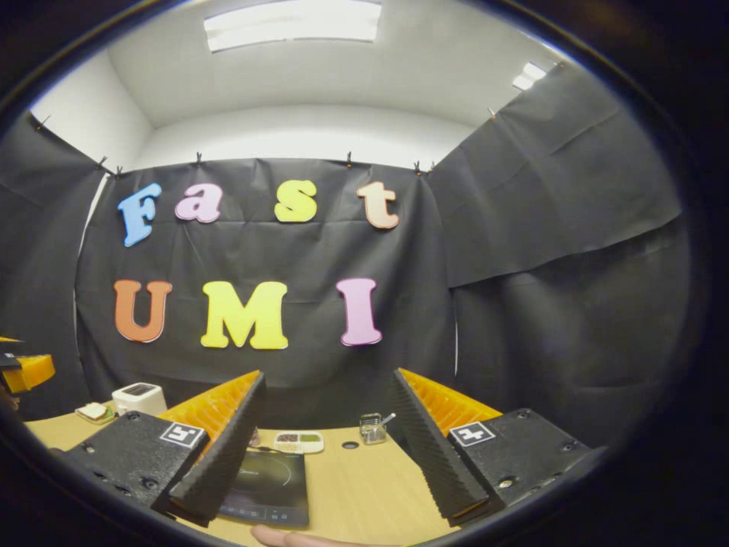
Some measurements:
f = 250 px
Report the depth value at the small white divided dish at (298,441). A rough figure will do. roughly 60 cm
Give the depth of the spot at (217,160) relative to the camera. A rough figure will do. roughly 105 cm
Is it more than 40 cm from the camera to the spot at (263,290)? yes
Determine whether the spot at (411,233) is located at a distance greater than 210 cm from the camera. no
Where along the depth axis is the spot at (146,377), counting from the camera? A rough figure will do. roughly 63 cm
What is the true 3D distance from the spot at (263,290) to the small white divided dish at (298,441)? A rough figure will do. roughly 69 cm
